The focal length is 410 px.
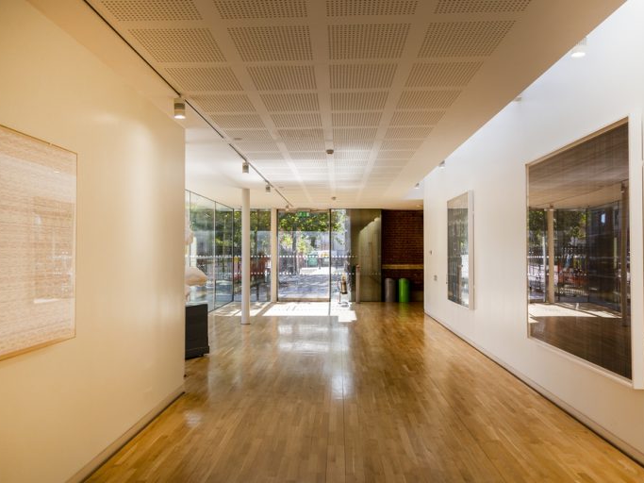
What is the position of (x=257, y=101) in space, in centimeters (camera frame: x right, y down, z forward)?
(-65, -141, 413)

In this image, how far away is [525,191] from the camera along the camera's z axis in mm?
5175

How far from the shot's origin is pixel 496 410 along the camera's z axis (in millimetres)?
4320

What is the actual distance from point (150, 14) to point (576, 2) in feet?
8.74

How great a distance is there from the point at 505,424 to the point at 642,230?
2.12 metres

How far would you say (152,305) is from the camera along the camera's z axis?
4158mm

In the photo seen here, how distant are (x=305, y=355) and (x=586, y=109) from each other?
16.3 ft

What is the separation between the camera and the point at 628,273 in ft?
10.9

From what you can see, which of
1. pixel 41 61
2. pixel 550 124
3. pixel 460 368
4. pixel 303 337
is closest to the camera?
pixel 41 61

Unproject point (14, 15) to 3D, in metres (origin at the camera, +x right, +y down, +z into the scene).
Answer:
(-1.78, -1.30, 2.36)

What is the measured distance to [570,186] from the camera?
4151 millimetres

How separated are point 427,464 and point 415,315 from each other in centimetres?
789

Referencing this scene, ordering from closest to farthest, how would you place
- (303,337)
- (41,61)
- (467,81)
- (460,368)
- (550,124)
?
1. (41,61)
2. (467,81)
3. (550,124)
4. (460,368)
5. (303,337)

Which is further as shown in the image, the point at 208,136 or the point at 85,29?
the point at 208,136

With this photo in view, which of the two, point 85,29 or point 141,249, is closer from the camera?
point 85,29

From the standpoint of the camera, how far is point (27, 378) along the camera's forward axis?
247 cm

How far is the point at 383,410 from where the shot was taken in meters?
4.30

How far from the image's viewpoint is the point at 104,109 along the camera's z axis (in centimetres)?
330

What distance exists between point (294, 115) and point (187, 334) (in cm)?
400

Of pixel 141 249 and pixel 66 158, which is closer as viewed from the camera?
pixel 66 158

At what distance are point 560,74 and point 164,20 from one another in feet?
12.9

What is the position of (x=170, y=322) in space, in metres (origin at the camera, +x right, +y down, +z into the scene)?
(-1.70, 0.90, 4.60)

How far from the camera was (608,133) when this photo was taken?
3620mm
